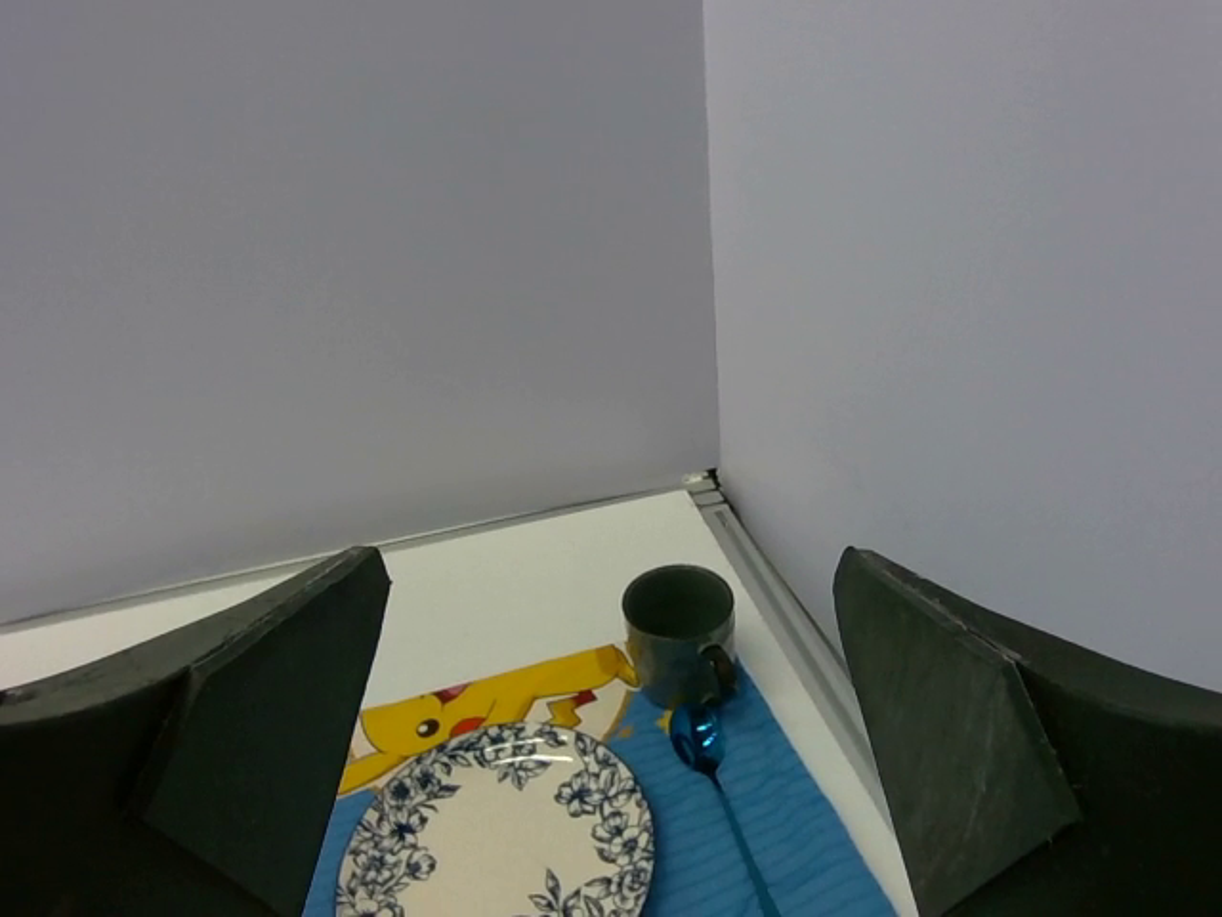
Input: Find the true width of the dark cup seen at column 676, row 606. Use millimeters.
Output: 80 millimeters
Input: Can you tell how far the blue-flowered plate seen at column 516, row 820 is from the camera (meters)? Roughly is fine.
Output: 0.54 meters
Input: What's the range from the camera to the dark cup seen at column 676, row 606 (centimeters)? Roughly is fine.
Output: 64 centimeters
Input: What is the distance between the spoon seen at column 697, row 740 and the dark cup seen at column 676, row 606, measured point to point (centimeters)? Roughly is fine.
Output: 11 centimeters
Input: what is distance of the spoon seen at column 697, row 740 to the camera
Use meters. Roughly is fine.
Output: 0.57 meters
